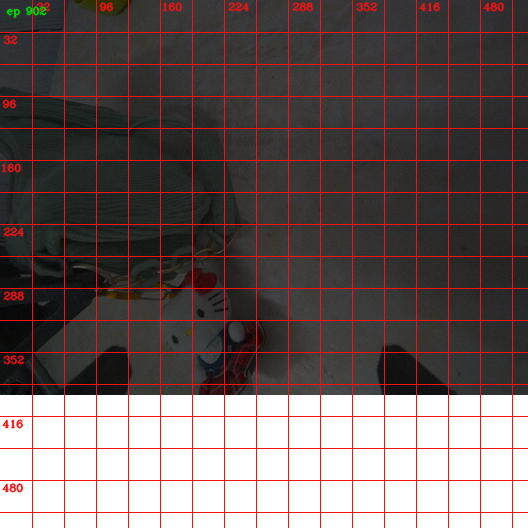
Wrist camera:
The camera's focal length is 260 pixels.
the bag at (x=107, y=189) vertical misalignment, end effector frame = 13 millimeters up
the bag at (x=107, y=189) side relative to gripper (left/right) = left
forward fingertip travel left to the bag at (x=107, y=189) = 98 millimeters
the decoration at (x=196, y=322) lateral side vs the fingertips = left
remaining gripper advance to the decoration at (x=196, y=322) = 59 millimeters
